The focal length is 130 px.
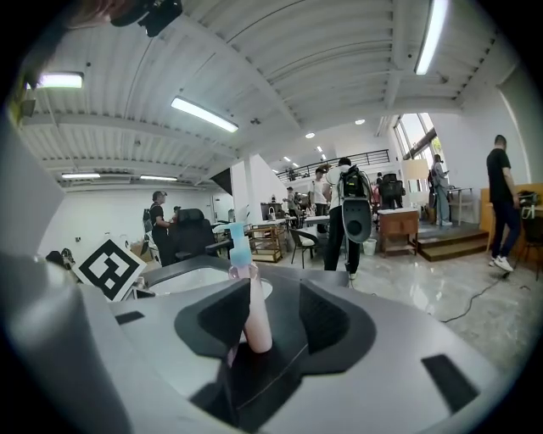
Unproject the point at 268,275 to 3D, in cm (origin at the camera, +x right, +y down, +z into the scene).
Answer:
(-2.1, 19.5, 41.0)

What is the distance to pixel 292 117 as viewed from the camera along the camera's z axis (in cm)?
205.4

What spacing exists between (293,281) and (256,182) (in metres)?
3.355

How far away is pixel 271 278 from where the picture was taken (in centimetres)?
38.2

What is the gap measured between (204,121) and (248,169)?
1.535m

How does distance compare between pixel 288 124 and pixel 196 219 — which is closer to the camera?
pixel 196 219

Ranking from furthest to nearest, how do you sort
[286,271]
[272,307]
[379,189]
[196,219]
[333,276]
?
[379,189], [196,219], [286,271], [333,276], [272,307]

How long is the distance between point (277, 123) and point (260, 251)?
2863 mm

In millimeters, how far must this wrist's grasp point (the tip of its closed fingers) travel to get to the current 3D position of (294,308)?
190

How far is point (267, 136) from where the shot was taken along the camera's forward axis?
2.804 metres

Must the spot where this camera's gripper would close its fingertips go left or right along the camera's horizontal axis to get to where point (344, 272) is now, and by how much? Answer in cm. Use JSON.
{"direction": "right", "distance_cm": 22.0}

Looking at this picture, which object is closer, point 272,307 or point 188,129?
point 272,307

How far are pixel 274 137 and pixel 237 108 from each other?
1.119 meters

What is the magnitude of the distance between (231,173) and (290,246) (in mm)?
2869

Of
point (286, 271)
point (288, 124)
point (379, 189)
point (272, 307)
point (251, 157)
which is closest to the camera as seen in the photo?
point (272, 307)

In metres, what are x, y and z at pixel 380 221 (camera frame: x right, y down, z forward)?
(1.841, 0.077, 1.863)

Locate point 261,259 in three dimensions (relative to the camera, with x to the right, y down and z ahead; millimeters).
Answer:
(-257, 841, 2449)

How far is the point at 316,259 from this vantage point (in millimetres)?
2153

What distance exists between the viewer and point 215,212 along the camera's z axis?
4995 mm

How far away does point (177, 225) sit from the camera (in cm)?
121.7

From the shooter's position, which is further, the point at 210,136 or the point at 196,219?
the point at 210,136

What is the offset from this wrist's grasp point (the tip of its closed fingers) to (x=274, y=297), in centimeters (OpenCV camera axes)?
(0.6, 14.2, 17.7)

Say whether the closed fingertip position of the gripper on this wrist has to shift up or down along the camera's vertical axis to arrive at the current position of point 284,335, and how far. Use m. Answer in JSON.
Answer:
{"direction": "down", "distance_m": 0.140}

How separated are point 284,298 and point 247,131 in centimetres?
320.3

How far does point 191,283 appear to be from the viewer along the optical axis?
1.573 ft

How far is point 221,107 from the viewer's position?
5.595ft

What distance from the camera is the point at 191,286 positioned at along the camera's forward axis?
0.473m
